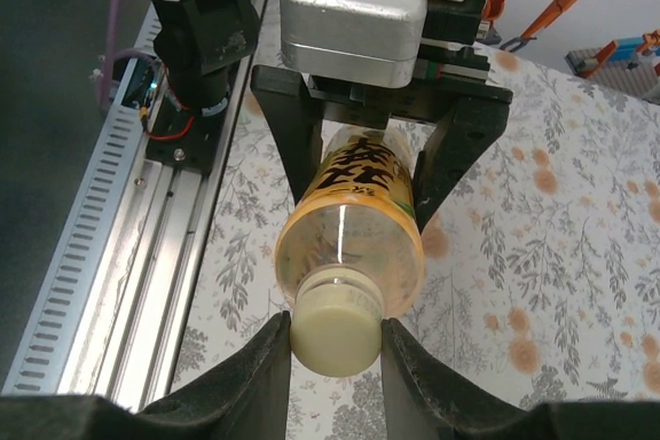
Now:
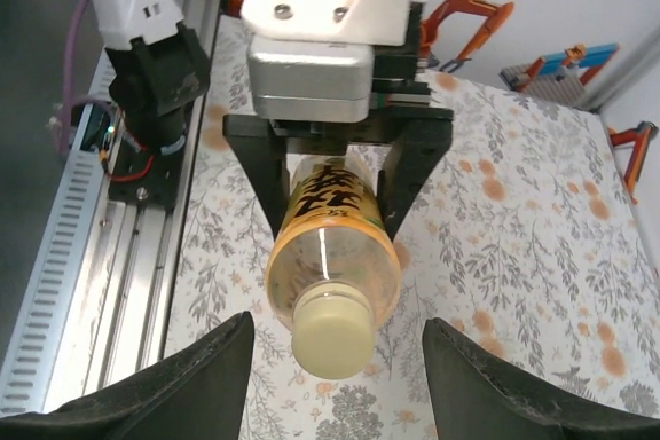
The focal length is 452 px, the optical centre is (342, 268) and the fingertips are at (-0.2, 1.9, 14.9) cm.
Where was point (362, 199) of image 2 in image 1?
[394, 180]
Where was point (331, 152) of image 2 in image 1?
[371, 125]
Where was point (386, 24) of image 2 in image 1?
out of view
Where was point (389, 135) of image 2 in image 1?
[437, 113]
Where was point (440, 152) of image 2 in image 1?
[491, 137]
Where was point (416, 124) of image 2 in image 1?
[467, 102]
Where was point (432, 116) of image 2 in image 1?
[487, 95]
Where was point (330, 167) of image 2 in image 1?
[366, 140]
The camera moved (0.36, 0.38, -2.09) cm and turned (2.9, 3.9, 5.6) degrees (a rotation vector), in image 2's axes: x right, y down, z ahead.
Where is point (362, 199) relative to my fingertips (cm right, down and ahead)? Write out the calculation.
Same point in image 1: (394, 180)
Lens distortion: small
With the camera's turn undone = (394, 180) rotated by (-2.9, -3.9, -5.6) degrees = (355, 201)
Shift in x = 355 - 362 = -7 px, too small to triangulate
Depth by eye ≈ 22.4 cm
Right of the camera = (x - centre x) * depth / focal length = (362 - 342) * 22.4 / 452 = 1.0 cm
Down from the camera = (y - centre y) * depth / focal length = (199 - 268) * 22.4 / 452 = -3.4 cm
From the fingertips = (right, down, depth) - fingertips = (1.0, -3.4, 22.4) - (-0.2, 1.9, 14.9) = (1.2, -5.3, 7.5) cm
Between the fingers? no
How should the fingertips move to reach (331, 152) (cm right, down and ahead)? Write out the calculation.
Same point in image 1: (371, 125)
Lens distortion: small
With the camera's turn undone = (371, 125) rotated by (-2.9, -3.9, -5.6) degrees = (327, 149)
Shift in x = 327 - 331 = -4 px, too small to triangulate
Depth by eye ≈ 26.9 cm
Right of the camera = (x - centre x) * depth / focal length = (331 - 342) * 26.9 / 452 = -0.7 cm
Down from the camera = (y - centre y) * depth / focal length = (152 - 268) * 26.9 / 452 = -6.9 cm
From the fingertips = (right, down, depth) - fingertips = (-0.7, -6.9, 26.9) - (-0.2, 1.9, 14.9) = (-0.5, -8.8, 12.0) cm
Between the fingers? no
